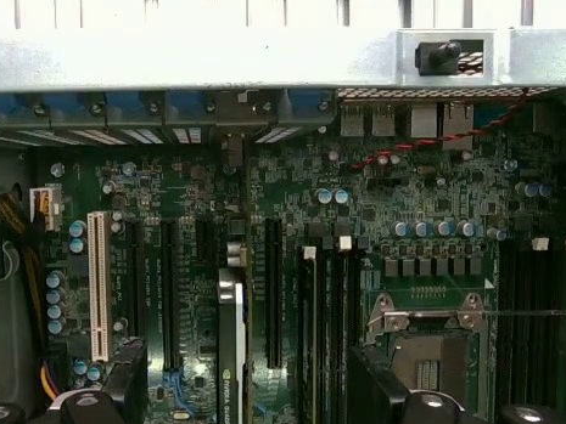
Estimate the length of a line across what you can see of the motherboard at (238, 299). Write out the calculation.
True span: about 31.1 cm
Endpoints: (47, 311), (562, 280)
Apparent span = sqrt((562 - 47)^2 + (311 - 280)^2) = 516 px
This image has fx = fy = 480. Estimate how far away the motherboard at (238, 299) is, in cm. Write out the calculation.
Depth = focal length * true span / apparent span = 480 * 31.1 / 516 = 28.9 cm
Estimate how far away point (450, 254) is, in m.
0.289
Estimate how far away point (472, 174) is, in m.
0.287
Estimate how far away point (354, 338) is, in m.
0.289
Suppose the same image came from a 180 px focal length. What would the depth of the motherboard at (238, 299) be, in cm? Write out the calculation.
Depth = focal length * true span / apparent span = 180 * 31.1 / 516 = 10.8 cm
